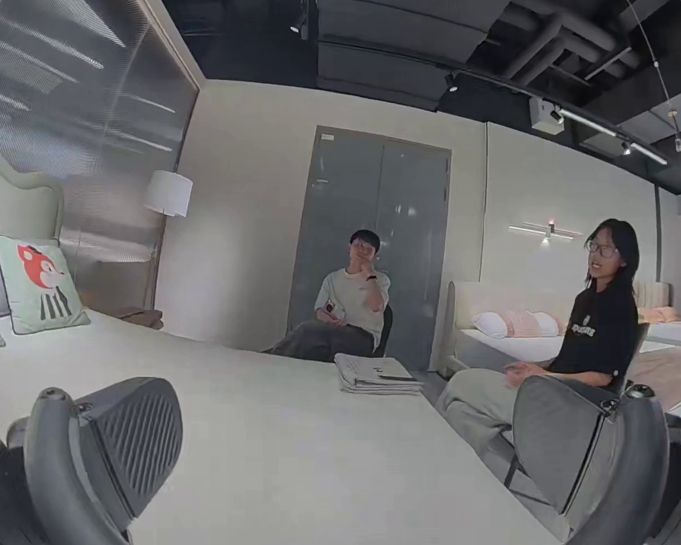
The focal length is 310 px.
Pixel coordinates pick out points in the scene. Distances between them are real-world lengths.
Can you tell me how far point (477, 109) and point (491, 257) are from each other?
5.713 ft

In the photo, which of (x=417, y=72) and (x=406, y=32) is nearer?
(x=406, y=32)

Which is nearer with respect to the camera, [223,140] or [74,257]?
[74,257]

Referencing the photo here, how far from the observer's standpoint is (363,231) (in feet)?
6.810

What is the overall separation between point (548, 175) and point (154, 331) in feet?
13.462

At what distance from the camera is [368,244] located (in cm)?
204.3

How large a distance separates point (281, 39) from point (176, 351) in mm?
3463

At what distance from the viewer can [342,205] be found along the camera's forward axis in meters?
2.991

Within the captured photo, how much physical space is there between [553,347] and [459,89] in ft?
9.641

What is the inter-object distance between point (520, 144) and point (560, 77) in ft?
4.326

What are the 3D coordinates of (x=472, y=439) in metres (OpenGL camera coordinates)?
(0.469, -0.627, -0.996)

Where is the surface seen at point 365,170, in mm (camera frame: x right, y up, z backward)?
(252, 1008, -3002)

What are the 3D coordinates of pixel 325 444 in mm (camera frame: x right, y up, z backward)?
(-39, -423, -707)

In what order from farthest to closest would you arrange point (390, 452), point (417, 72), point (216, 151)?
point (216, 151) > point (417, 72) > point (390, 452)

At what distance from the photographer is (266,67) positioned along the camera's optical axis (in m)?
2.907

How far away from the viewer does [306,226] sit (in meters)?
2.969

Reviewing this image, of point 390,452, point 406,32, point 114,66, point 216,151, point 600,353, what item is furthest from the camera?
point 216,151

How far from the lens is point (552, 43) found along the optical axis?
2189 millimetres

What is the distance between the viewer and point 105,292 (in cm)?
199.0

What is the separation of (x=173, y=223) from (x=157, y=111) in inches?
43.62

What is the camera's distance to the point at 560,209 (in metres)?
3.134

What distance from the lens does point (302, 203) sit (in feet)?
9.651
